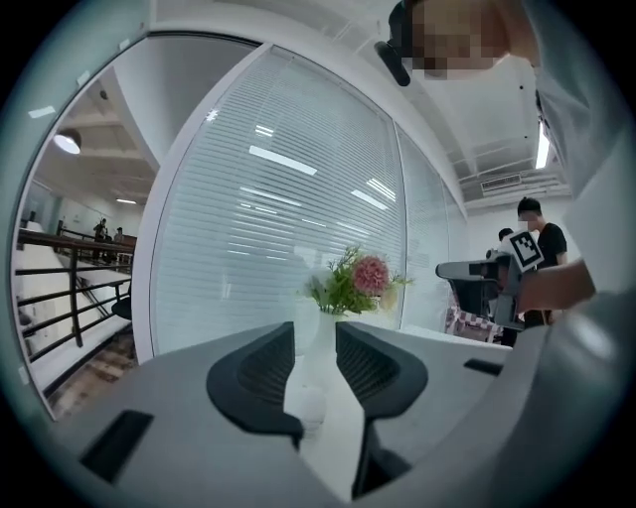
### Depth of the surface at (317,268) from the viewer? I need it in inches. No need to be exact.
Roughly 20 inches.

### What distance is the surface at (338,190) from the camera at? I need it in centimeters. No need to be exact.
58 centimeters.

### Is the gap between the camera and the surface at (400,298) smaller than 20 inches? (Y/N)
N.

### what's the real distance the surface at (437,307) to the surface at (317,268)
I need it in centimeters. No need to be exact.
About 137 centimeters apart.

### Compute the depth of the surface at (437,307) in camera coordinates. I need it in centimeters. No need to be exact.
It's roughly 114 centimeters from the lens.

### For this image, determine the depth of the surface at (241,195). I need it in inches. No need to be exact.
It's about 16 inches away.

